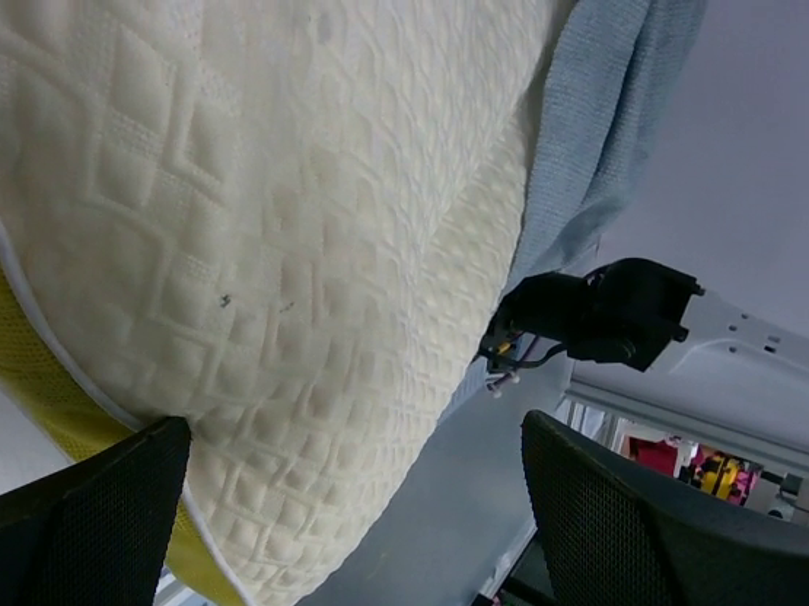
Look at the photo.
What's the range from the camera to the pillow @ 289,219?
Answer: 13.9 cm
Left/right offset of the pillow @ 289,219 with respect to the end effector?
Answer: 1.4 cm to the left
